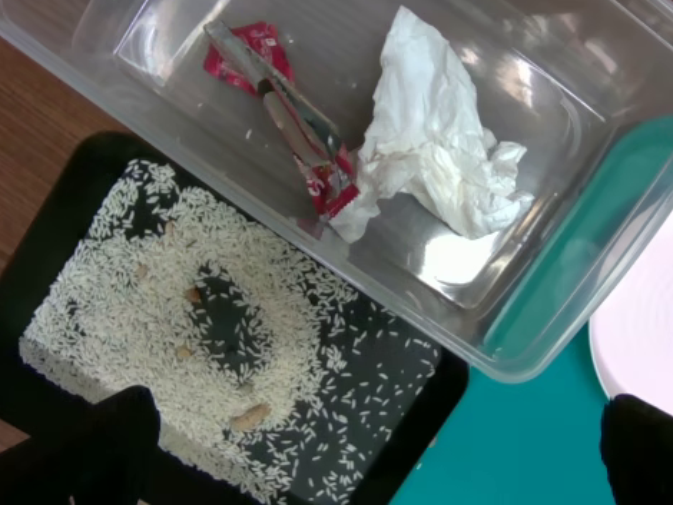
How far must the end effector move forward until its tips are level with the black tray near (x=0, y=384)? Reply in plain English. It's 15.7 cm.
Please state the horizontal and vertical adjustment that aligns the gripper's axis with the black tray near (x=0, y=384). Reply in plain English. The in-plane displacement from the gripper axis to the black tray near (x=0, y=384) amounts to 24.6 cm left and 13.7 cm down.
